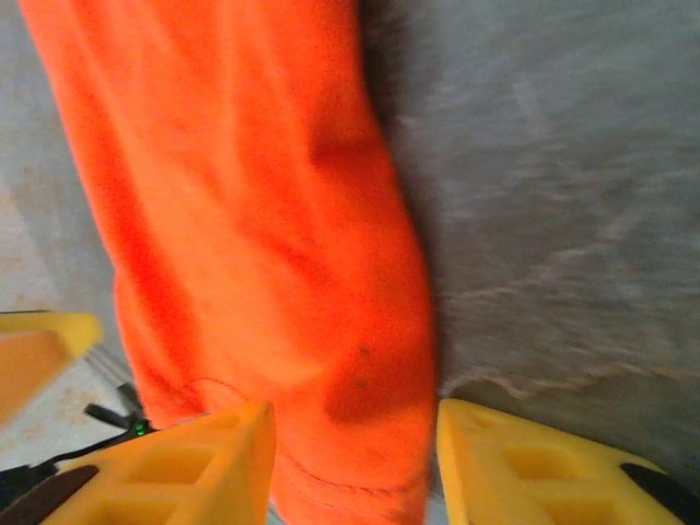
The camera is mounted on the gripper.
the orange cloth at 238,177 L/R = left
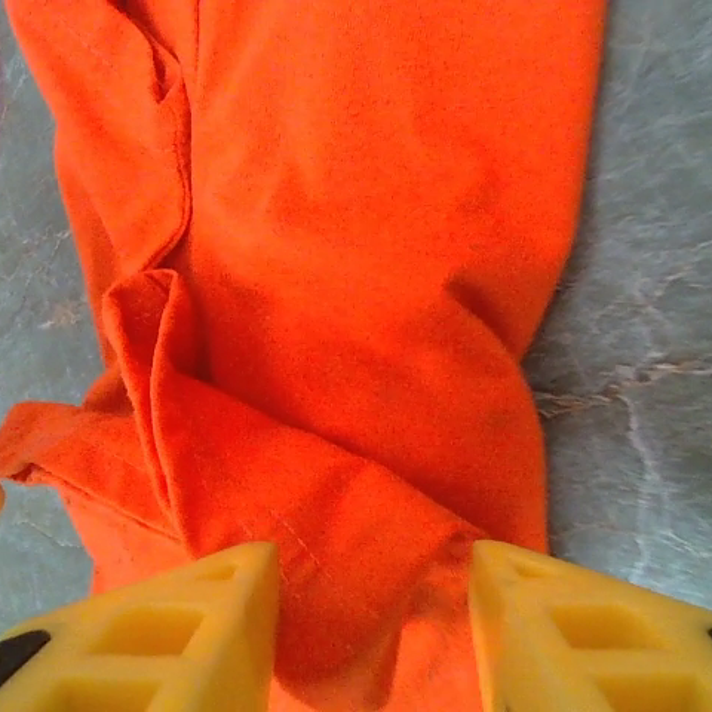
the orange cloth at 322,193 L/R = left
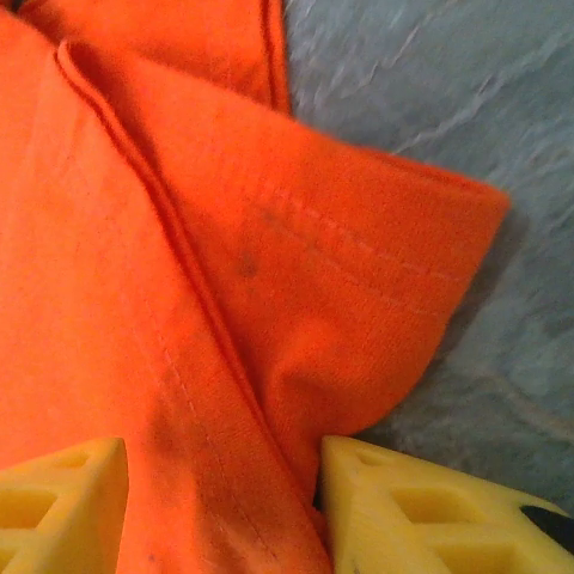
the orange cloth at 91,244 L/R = left
